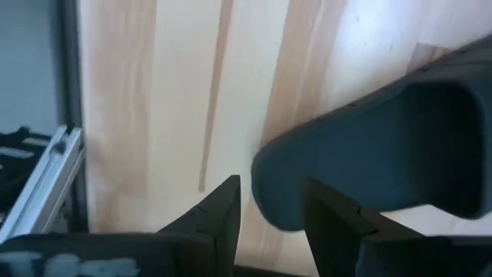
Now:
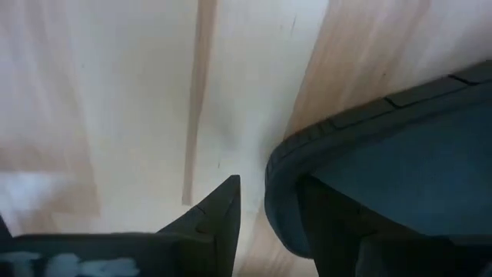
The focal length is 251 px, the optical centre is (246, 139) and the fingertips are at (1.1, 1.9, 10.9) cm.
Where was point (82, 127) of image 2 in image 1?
[148, 132]
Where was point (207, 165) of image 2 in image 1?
[216, 159]
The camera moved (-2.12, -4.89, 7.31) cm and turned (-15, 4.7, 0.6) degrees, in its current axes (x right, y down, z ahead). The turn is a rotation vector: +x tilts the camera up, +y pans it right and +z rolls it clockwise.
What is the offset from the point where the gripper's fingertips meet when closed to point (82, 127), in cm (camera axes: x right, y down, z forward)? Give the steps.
Same point in image 1: (148, 132)
Lens distortion: small
With the camera's turn undone = (148, 132) rotated by (15, -4.7, -0.6) degrees = (118, 64)
Parallax in y = 64 - 127 = -63 px
Pixels from centre = 64 - 139 = -75 px
Depth = (focal length * move down - pixels from centre * move ahead) / parallax = (251 * (-4.89) - (-75) * 7.31) / (-63) = (-1227.39 - (-548.25)) / (-63) = -679.14 / (-63) = 10.8 cm
Right of the camera = (x - centre x) * depth / focal length = (82 - 246) * 10.8 / 251 = -7.1 cm
Down from the camera = (y - centre y) * depth / focal length = (127 - 139) * 10.8 / 251 = -0.5 cm
Offset = (right, down, depth) - fingertips = (-7.1, -0.5, 10.8) - (1.1, 1.9, 10.9) = (-8.2, -2.4, -0.1) cm
Would the fingertips close on that exact spot? no
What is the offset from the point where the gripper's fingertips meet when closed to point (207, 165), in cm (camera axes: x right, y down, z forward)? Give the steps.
Same point in image 1: (216, 159)
Lens distortion: small
With the camera's turn undone = (216, 159) rotated by (15, -4.7, -0.6) degrees = (194, 93)
Parallax in y = 93 - 165 = -72 px
Pixels from centre = 93 - 139 = -46 px
Depth = (focal length * move down - pixels from centre * move ahead) / parallax = (251 * (-4.89) - (-46) * 7.31) / (-72) = (-1227.39 - (-336.26)) / (-72) = -891.13 / (-72) = 12.4 cm
Right of the camera = (x - centre x) * depth / focal length = (207 - 246) * 12.4 / 251 = -1.9 cm
Down from the camera = (y - centre y) * depth / focal length = (165 - 139) * 12.4 / 251 = 1.3 cm
Offset = (right, down, depth) - fingertips = (-1.9, 1.3, 12.4) - (1.1, 1.9, 10.9) = (-3.0, -0.6, 1.5) cm
Would the fingertips close on that exact spot? no
